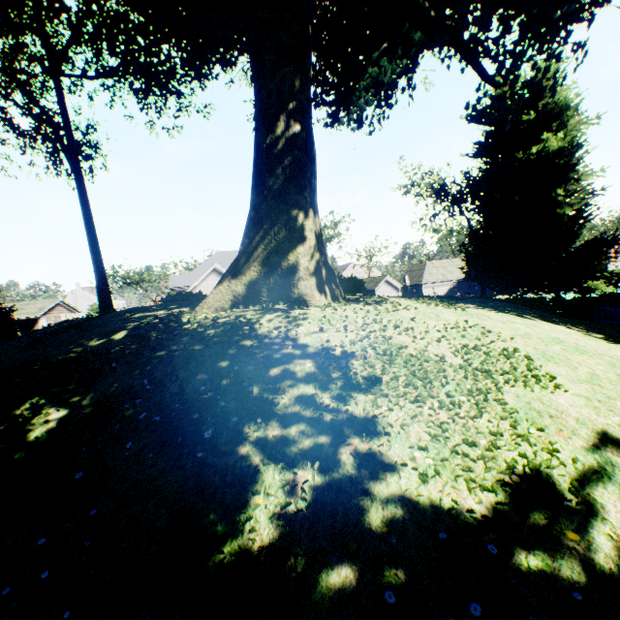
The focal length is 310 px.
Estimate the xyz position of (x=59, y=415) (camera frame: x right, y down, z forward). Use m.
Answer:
(-4.45, 1.87, 5.50)

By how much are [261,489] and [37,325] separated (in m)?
49.9

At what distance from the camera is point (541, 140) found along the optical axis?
29.1m

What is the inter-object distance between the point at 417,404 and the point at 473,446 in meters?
0.94

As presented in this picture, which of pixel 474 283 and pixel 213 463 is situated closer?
pixel 213 463

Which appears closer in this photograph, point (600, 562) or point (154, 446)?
point (600, 562)

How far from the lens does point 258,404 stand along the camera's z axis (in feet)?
15.7

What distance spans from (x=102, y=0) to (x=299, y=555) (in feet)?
65.9

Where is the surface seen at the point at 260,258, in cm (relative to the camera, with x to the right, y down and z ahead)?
(-140, -146, 872)

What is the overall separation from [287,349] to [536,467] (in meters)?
4.14

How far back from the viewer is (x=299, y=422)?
4.46 meters

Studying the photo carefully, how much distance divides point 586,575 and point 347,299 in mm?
7958

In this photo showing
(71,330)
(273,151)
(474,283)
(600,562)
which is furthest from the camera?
(474,283)

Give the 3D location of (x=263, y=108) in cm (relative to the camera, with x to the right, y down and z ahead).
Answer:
(-129, -556, 854)

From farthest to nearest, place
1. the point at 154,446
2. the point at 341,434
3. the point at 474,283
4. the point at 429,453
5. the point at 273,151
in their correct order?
1. the point at 474,283
2. the point at 273,151
3. the point at 154,446
4. the point at 341,434
5. the point at 429,453

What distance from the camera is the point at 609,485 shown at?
3162 mm

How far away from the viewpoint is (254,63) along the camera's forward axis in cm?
871

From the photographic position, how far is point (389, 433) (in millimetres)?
4102

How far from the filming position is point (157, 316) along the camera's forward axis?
9117 millimetres

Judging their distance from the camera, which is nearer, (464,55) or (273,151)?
(273,151)

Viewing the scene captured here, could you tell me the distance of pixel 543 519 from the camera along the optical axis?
2943 millimetres

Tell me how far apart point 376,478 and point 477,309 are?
767 centimetres

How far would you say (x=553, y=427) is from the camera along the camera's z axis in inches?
156
